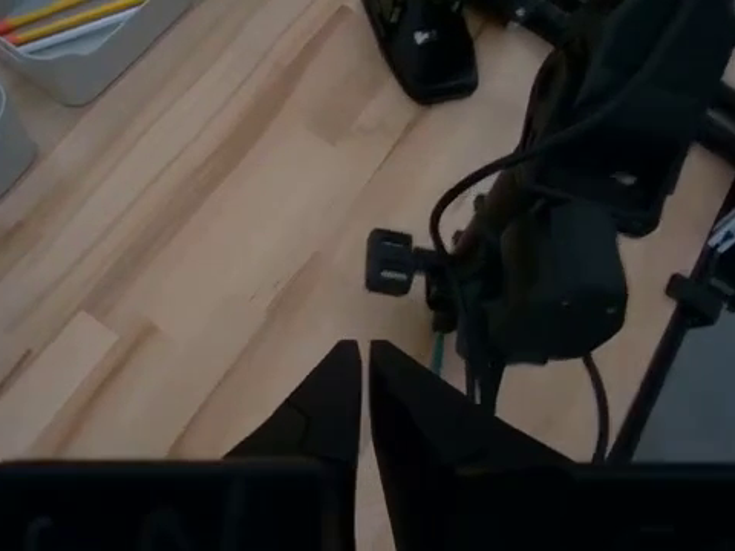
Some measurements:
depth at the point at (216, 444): 40.9cm
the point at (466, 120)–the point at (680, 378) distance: 34.4cm
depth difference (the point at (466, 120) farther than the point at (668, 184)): 26.6cm
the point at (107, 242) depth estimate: 42.7cm
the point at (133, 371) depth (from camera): 40.7cm
